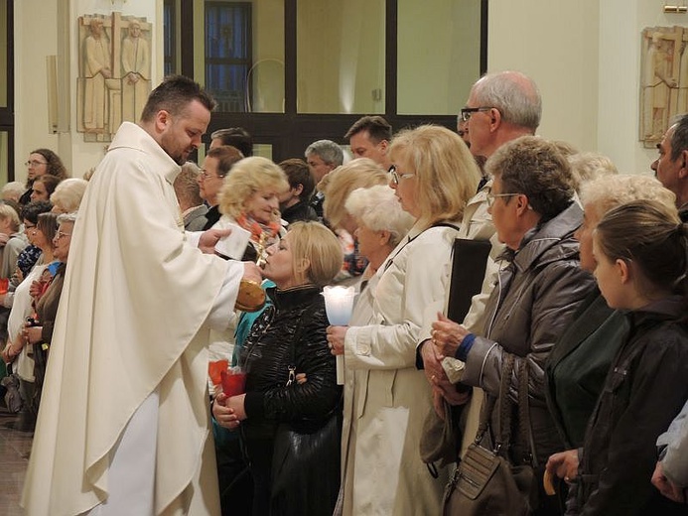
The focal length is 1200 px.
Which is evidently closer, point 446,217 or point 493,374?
point 493,374

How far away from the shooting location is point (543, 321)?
142 inches

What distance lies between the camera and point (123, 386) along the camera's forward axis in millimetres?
4246

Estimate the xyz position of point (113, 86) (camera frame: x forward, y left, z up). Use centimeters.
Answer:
(1221, 234, 174)

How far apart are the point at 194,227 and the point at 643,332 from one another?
416cm

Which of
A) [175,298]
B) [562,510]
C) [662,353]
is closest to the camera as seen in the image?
[662,353]

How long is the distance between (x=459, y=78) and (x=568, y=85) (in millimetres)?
1883

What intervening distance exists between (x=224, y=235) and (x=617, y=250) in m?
2.08

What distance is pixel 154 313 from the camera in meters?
4.29

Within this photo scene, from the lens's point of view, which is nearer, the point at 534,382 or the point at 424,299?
the point at 534,382

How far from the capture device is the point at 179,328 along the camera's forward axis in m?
4.30

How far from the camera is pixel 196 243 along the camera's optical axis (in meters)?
4.87

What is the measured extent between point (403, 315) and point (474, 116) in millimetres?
846

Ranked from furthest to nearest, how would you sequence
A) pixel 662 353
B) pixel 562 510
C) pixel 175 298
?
pixel 175 298 → pixel 562 510 → pixel 662 353

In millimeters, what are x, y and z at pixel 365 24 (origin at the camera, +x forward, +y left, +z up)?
(15359, -279, 2991)

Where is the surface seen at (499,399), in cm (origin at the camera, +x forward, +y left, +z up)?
(366, -48, -43)

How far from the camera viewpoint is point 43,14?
15.6 metres

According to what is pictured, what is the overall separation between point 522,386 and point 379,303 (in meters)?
0.99

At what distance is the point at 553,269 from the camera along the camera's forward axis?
3.64m

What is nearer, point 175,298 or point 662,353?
point 662,353

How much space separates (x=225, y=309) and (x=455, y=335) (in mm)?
975

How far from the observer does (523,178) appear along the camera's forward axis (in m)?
3.84

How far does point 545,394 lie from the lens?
3.46m
